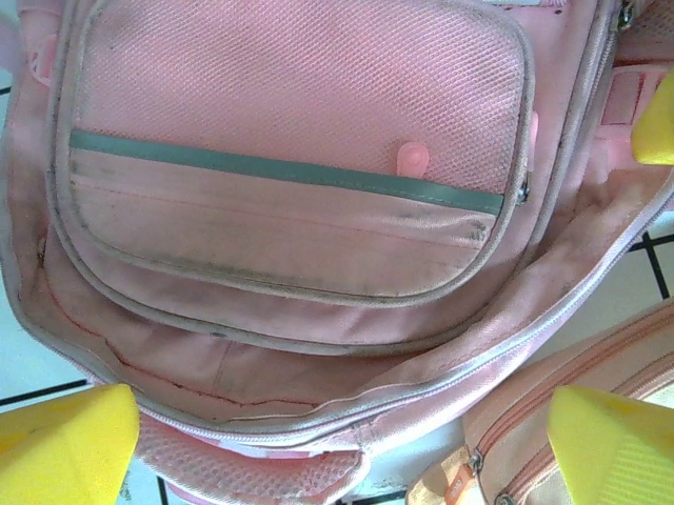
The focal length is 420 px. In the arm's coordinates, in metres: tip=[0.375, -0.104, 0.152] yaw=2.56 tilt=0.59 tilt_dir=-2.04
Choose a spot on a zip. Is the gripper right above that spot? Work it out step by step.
Zip: at (656, 378)
Spot straight below the gripper: (356, 358)
Offset right in the image ≈ 0.119 m
Offset up in the image ≈ -0.007 m
Image right, in the arm's axes = (cos(yaw), sin(yaw)) = (cos(2.56), sin(2.56)) = (-0.836, 0.549)
Image up, in the arm's axes = (-sin(yaw), cos(yaw)) = (-0.549, -0.836)
Move = offset right * image right + offset up * image up = 0.119 * (-0.836, 0.549) + (-0.007) * (-0.549, -0.836) = (-0.096, 0.071) m
Target = tip + move = (0.375, -0.104) + (-0.096, 0.071) = (0.279, -0.033) m
Length of the move = sqrt((-0.096)^2 + 0.071^2) = 0.119 m
Lined up (within 0.02 m)? 0.119 >= 0.02, so no
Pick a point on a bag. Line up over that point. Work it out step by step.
Bag: at (305, 220)
Spot straight below the gripper: (356, 358)
Offset right in the image ≈ -0.022 m
Offset up in the image ≈ 0.060 m
Image right, in the arm's axes = (cos(yaw), sin(yaw)) = (cos(2.56), sin(2.56)) = (-0.836, 0.549)
Image up, in the arm's axes = (-sin(yaw), cos(yaw)) = (-0.549, -0.836)
Move = offset right * image right + offset up * image up = -0.022 * (-0.836, 0.549) + 0.060 * (-0.549, -0.836) = (-0.015, -0.062) m
Target = tip + move = (0.375, -0.104) + (-0.015, -0.062) = (0.360, -0.166) m
Length of the move = sqrt((-0.015)^2 + (-0.062)^2) = 0.064 m
Already lined up (within 0.02 m)? 0.064 >= 0.02, so no
